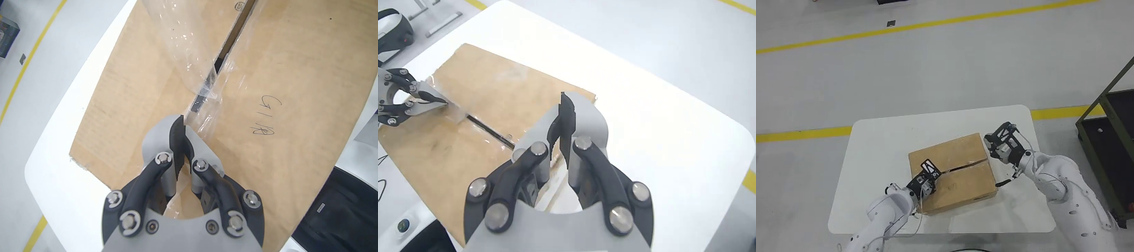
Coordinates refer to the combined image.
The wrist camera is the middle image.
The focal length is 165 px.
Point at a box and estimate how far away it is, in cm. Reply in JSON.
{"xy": [486, 91], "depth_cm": 27.6}
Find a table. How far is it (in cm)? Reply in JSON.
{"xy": [658, 136], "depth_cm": 34.9}
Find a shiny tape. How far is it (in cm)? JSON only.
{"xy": [457, 115], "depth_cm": 26.3}
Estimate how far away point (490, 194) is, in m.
0.071
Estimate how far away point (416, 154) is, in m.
0.243
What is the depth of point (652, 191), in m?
0.305
